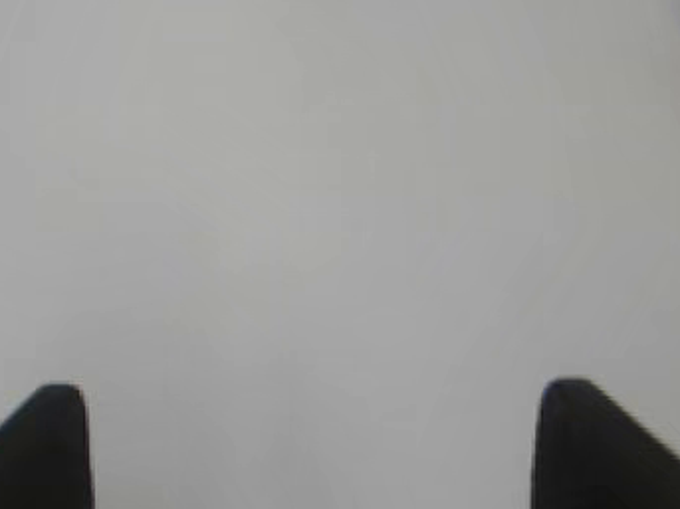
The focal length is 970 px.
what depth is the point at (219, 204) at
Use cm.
Approximately 47.6 cm

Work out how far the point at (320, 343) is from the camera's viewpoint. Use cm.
Approximately 42.0 cm

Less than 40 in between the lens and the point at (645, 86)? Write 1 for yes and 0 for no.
1

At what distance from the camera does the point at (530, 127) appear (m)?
Approximately 0.506 m

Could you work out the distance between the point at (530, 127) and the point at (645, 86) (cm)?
Approximately 7.2 cm

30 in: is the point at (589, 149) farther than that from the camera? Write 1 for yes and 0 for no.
0

